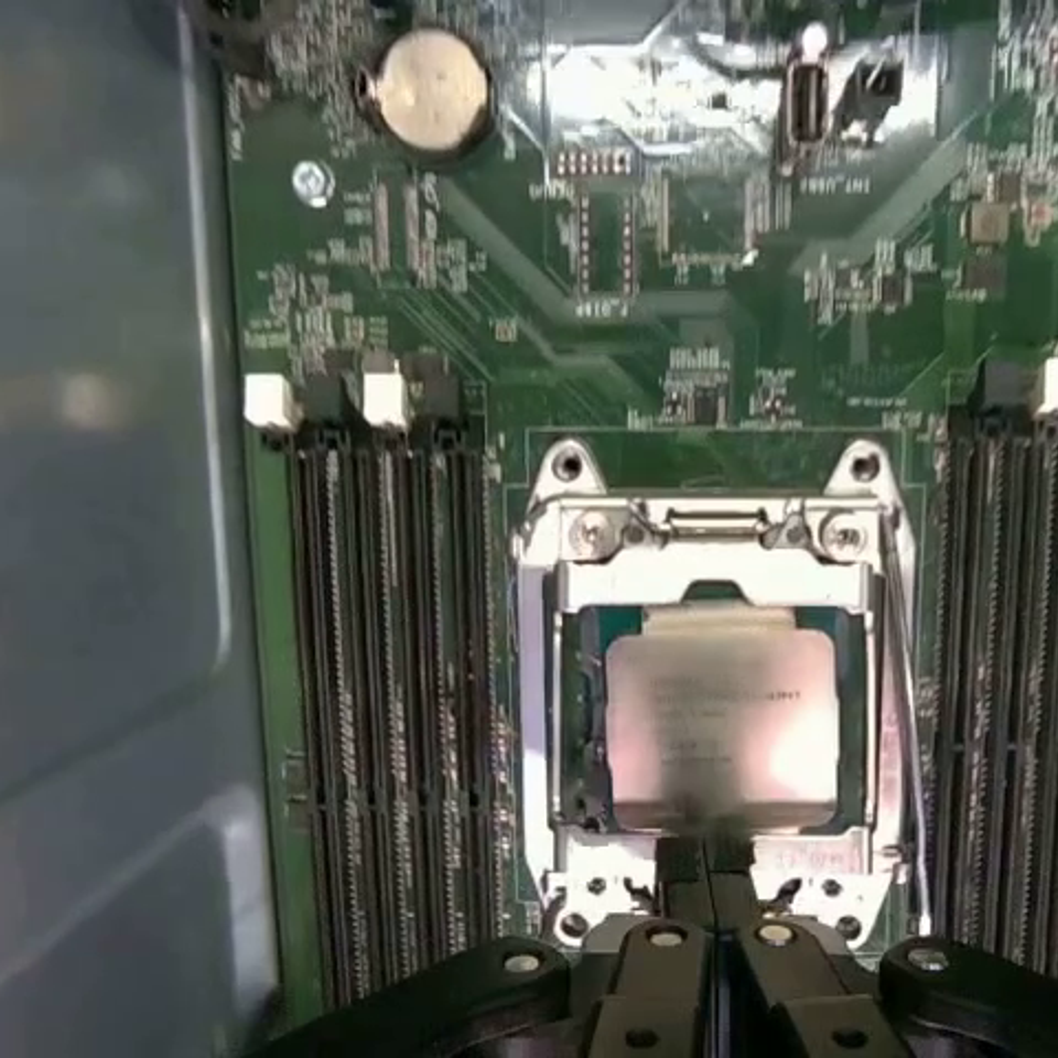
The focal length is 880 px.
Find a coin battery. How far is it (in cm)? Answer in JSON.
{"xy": [426, 95], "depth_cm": 15.2}
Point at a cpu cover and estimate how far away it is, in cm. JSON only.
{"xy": [719, 589], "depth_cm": 16.3}
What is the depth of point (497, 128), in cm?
15.8
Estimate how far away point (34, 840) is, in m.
0.116
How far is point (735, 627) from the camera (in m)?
0.163
